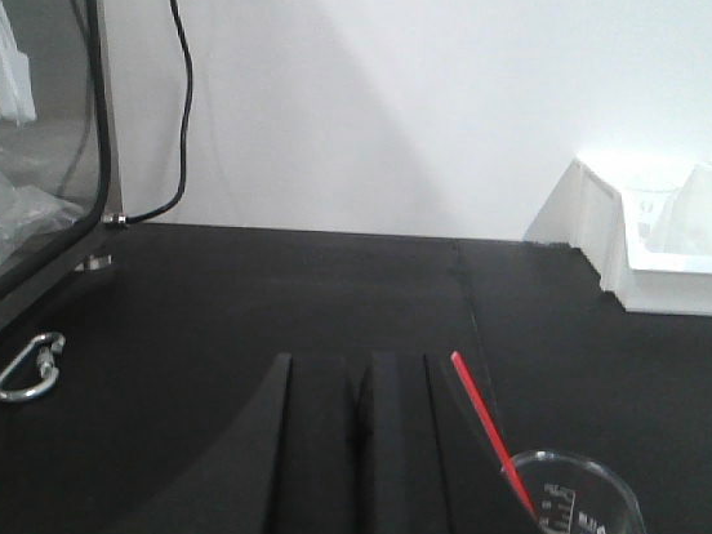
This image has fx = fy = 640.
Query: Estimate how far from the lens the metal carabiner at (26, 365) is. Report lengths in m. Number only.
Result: 0.503
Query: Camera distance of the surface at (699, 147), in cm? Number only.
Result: 78.0
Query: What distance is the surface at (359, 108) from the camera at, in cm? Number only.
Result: 78.6
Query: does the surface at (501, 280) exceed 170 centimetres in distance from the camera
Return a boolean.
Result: false
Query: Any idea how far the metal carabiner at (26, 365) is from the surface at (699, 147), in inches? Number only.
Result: 30.1
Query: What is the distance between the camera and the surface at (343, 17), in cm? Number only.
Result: 74.9
